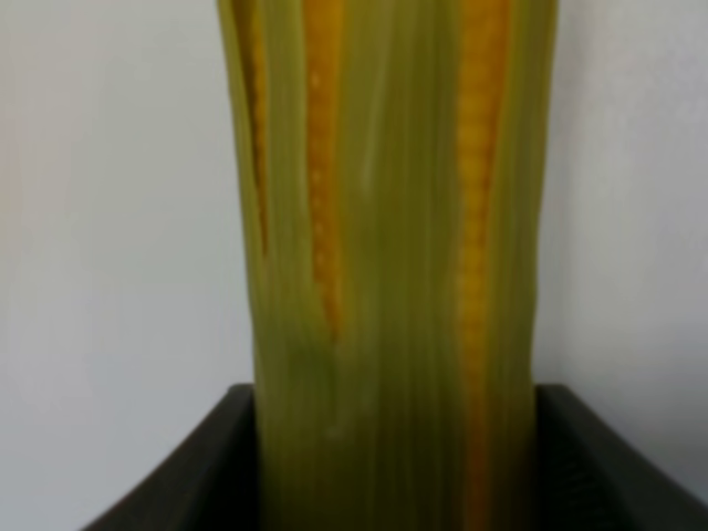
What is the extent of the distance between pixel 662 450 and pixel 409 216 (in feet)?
0.193

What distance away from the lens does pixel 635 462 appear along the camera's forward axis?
8.7cm

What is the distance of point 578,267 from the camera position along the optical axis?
10.9 cm

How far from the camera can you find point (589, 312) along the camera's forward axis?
109 mm

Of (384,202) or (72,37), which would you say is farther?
(72,37)

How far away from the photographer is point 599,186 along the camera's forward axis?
0.348 feet

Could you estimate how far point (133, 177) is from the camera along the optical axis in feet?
0.441

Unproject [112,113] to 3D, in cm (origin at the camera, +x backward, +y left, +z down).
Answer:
(-13.4, 4.9, -3.1)

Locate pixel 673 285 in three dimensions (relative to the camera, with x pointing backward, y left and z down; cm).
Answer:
(-10.3, -4.8, 0.2)

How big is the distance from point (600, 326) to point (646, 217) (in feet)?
0.061

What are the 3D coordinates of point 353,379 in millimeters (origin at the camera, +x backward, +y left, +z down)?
(-94, 1, 15)

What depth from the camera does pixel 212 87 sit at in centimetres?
12.8

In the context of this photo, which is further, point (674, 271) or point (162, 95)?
point (162, 95)

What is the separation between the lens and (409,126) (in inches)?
3.52

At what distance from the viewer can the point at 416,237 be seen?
0.302ft

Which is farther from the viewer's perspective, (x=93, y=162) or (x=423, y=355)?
(x=93, y=162)

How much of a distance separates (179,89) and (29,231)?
0.159ft

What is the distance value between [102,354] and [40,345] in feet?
0.058

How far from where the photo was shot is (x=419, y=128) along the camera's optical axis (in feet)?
0.295
